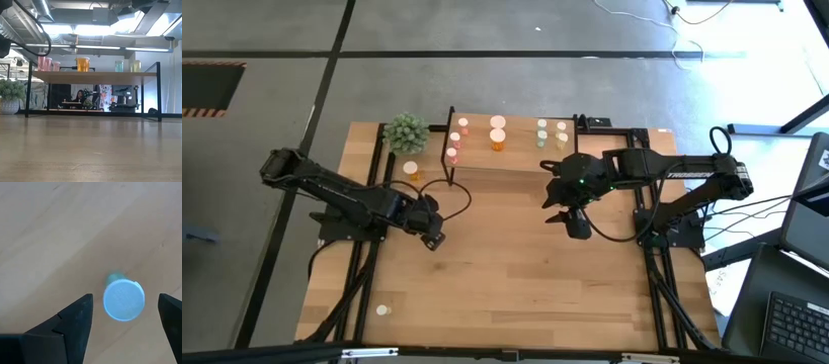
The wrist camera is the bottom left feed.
Prompt: What move in the gripper's own frame would carry the fingertips to the pale green bottle located at (123, 299)?
Response: Looks like 0.1 cm left, 0.5 cm up and 0.5 cm back.

